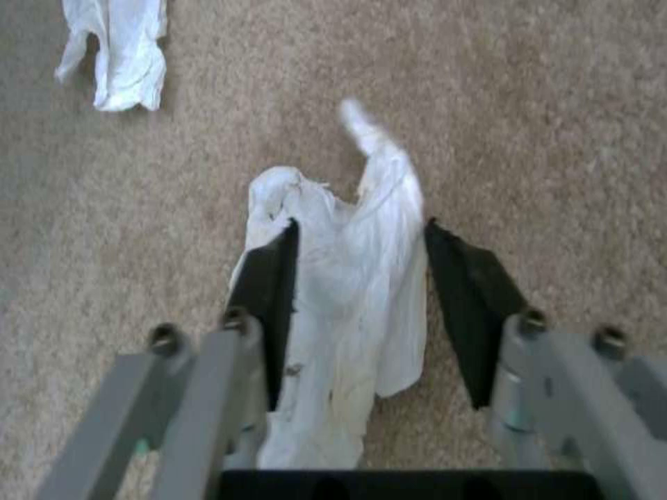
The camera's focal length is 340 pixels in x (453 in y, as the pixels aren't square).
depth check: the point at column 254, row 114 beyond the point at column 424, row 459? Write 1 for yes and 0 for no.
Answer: 1
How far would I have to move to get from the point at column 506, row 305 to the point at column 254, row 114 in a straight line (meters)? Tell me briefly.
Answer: Looks like 0.139 m.
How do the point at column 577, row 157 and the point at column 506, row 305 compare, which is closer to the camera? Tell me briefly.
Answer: The point at column 506, row 305 is in front.
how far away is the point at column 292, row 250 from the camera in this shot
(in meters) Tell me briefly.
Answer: 0.112 m from the camera.
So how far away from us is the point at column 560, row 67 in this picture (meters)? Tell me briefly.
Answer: The depth is 0.139 m.
